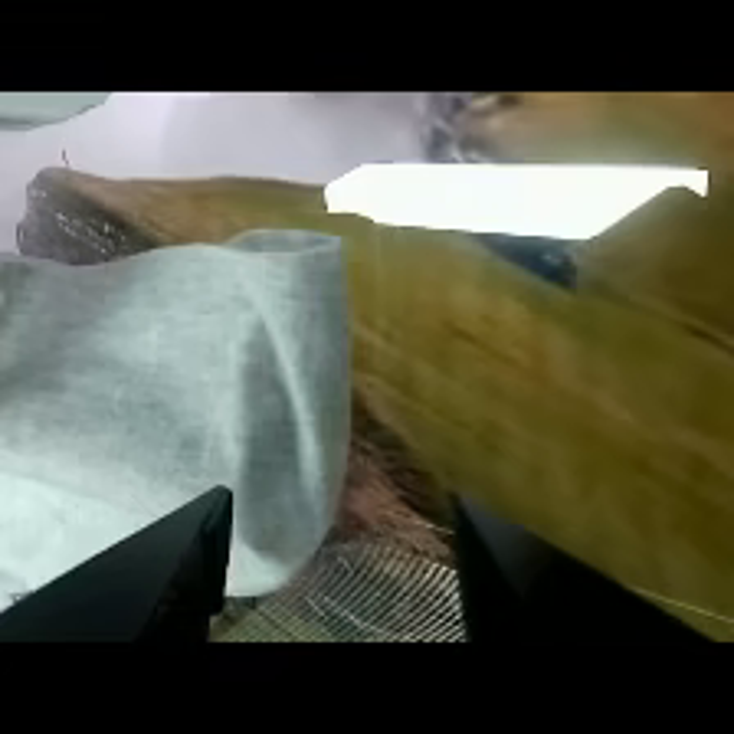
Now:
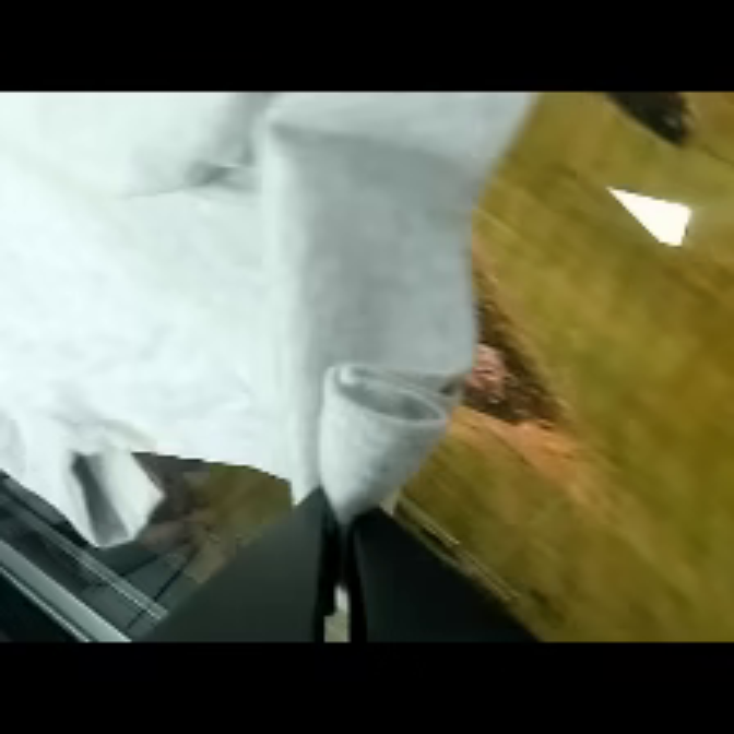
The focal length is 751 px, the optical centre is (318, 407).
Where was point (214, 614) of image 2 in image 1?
on the gripper
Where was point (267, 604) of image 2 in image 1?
on the gripper
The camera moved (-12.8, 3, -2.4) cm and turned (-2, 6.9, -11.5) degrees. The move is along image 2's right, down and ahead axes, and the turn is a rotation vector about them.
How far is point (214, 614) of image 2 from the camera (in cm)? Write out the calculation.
In image 1: it moves with the camera, so can't triangulate
Depth by eye: about 12.7 cm
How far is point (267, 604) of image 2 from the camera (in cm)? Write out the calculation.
In image 1: it moves with the camera, so can't triangulate
Depth by eye: about 12.9 cm
